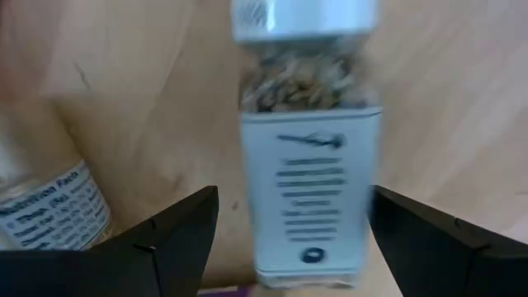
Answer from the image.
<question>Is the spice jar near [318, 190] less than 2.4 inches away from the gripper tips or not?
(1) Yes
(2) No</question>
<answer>1</answer>
